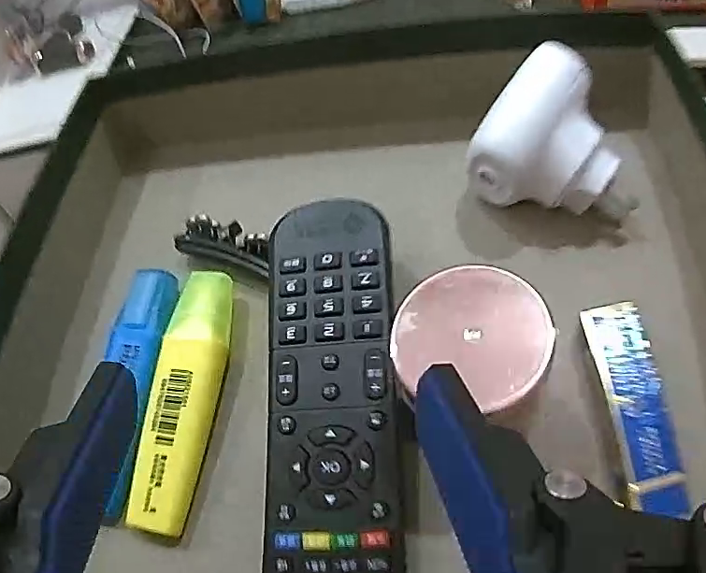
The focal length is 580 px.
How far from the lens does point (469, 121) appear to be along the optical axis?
0.262 m

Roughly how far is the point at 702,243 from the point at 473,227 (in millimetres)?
97

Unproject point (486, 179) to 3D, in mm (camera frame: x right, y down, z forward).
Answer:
(54, -42, 225)

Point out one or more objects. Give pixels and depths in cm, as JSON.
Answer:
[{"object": "black remote control", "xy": [331, 414], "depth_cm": 18.5}, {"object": "black hair clip", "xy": [219, 241], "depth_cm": 23.9}, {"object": "blue highlighter", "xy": [135, 339], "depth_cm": 21.7}, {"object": "shallow grey-lined tray", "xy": [60, 190], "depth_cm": 24.0}, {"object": "pink round container", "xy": [476, 339], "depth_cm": 15.2}, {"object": "yellow highlighter", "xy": [186, 405], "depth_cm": 19.9}]

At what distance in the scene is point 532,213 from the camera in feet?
0.771

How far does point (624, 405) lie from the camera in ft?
0.560

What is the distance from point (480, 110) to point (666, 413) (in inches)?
6.34

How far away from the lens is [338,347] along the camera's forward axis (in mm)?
194

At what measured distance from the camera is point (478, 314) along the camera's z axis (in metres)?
0.156

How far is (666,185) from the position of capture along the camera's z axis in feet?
0.736

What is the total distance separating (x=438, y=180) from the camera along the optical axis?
254mm

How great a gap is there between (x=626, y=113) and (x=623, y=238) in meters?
0.071

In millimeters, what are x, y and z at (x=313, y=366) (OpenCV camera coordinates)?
(-13, 27, 192)

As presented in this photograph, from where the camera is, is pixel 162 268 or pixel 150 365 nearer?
pixel 150 365

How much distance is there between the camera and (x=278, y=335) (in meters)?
0.198

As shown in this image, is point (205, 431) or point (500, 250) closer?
point (205, 431)

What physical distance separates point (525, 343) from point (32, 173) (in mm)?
1001

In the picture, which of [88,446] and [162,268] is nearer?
[88,446]
